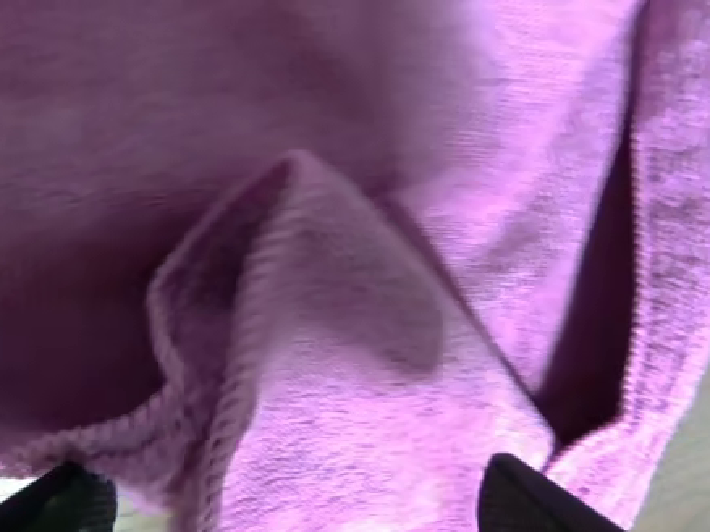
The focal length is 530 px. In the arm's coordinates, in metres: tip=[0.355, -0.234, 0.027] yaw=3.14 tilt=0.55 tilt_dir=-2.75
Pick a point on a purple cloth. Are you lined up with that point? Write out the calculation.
Purple cloth: at (304, 249)
Where the gripper would land: (248, 438)
Gap right in the image ≈ 0.013 m
Gap up in the image ≈ 0.039 m
Image right, in the arm's axes = (cos(yaw), sin(yaw)) = (cos(3.14), sin(3.14)) = (-1.000, 0.002)
Image up, in the arm's axes = (-sin(yaw), cos(yaw)) = (-0.002, -1.000)
Move = gap right * image right + gap up * image up = 0.013 * (-1.000, 0.002) + 0.039 * (-0.002, -1.000) = (-0.013, -0.039) m
New position = tip + move = (0.355, -0.234) + (-0.013, -0.039) = (0.342, -0.273) m
Length of the move = sqrt((-0.013)^2 + (-0.039)^2) = 0.041 m
Lined up (within 0.02 m)? 0.041 >= 0.02, so no
